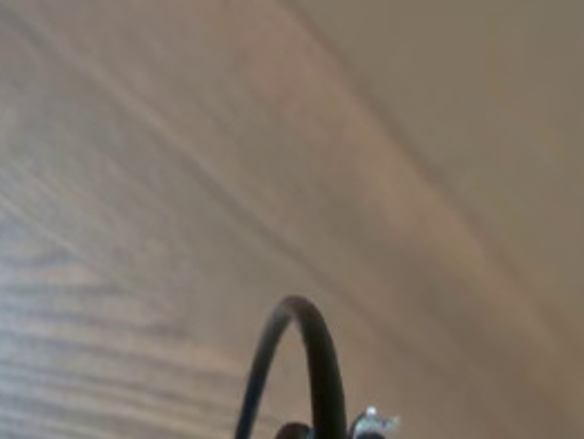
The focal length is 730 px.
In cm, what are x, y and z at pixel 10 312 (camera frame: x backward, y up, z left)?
(-33.5, -4.1, 12.5)

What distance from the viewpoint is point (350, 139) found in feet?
1.844

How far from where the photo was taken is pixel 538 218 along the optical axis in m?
0.681

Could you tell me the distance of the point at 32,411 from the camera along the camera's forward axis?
33.7cm

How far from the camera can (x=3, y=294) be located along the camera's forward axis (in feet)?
1.094

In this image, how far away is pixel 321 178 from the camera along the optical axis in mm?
525

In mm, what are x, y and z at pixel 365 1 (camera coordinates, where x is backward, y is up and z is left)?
(-511, 155, -53)

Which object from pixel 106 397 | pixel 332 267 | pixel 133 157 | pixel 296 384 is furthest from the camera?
pixel 332 267

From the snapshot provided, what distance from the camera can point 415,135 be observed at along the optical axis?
0.623m

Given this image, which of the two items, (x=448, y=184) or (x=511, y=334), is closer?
(x=448, y=184)

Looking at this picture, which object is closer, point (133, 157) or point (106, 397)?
point (106, 397)

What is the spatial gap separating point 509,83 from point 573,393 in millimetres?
464

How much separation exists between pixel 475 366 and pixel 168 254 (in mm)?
368

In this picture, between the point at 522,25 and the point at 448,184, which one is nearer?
the point at 522,25

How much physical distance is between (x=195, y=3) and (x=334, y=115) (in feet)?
0.476

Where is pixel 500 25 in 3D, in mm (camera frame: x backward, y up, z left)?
(-500, 136, -147)

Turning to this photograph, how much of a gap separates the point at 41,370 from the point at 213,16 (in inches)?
9.48

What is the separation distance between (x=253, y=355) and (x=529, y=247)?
387 millimetres

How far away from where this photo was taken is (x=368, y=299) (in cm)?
54.8

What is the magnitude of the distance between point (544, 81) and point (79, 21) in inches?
13.16

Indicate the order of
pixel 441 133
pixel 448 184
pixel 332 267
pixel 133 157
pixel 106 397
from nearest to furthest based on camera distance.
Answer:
pixel 106 397, pixel 133 157, pixel 332 267, pixel 441 133, pixel 448 184

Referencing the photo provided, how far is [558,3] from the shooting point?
471 millimetres

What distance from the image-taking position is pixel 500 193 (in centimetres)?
66.2
